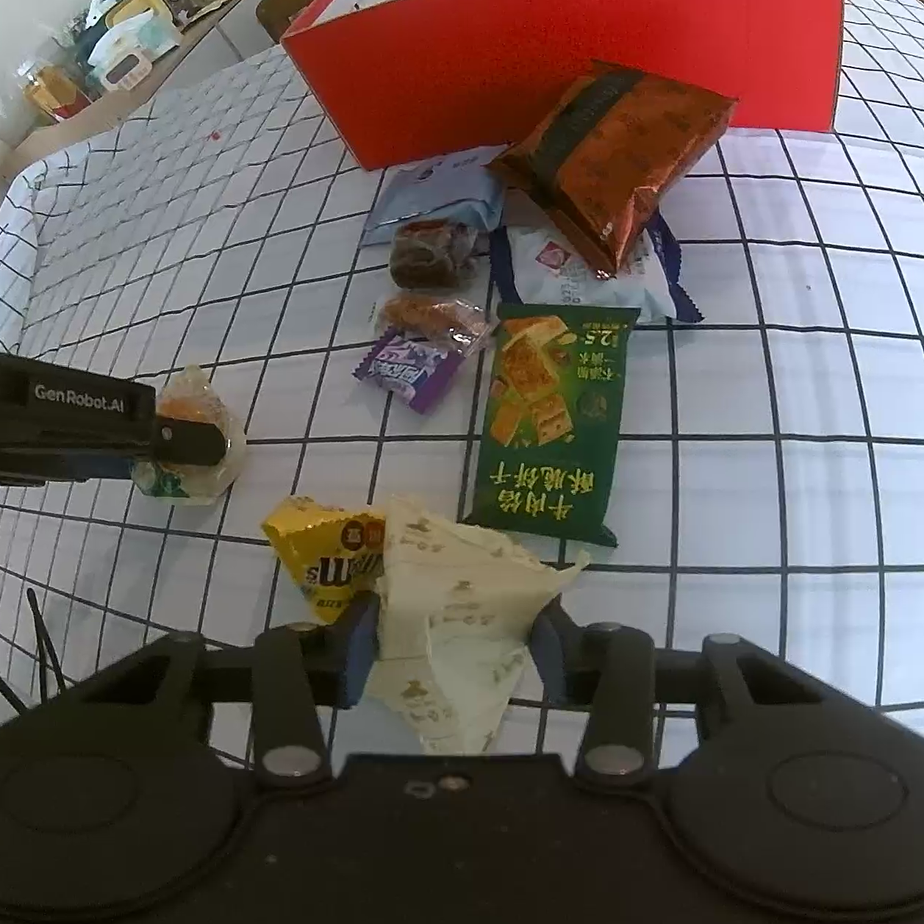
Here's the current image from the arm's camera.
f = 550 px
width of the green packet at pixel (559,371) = 4.6 centimetres.
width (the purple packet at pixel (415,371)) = 2.4 centimetres.
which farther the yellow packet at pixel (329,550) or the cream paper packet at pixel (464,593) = The yellow packet.
